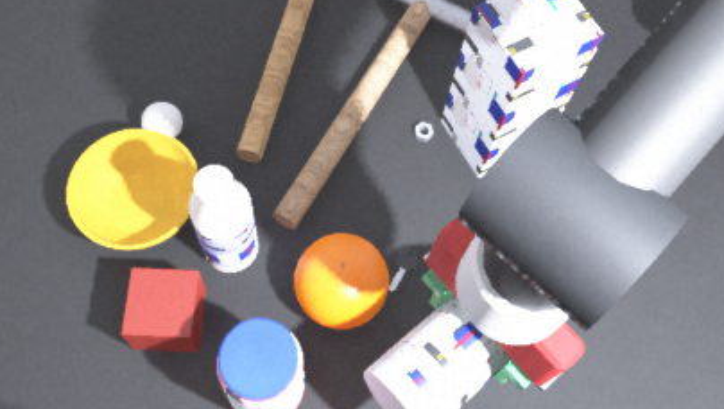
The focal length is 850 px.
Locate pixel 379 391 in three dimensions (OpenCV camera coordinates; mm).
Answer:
(12, 135, 629)

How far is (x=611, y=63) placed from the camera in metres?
0.880

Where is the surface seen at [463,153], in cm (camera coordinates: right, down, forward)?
(9.8, -5.0, 82.8)

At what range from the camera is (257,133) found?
802mm

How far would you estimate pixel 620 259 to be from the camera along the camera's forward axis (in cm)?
39.3

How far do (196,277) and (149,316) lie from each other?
0.159 ft

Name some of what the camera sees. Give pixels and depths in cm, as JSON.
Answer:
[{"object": "box", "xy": [517, 65], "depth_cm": 64.2}, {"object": "ball", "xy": [162, 119], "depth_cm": 78.9}, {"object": "cube", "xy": [163, 309], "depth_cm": 70.4}, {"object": "hammer", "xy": [370, 87], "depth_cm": 82.6}]

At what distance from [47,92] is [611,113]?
0.609 metres

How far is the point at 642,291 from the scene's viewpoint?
789 millimetres

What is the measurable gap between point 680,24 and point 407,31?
18.04 inches

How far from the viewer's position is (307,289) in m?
0.711

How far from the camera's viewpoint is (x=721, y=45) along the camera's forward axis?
15.91 inches

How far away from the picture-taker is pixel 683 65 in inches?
15.99

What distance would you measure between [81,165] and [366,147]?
0.874ft

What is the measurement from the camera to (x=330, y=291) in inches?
27.63
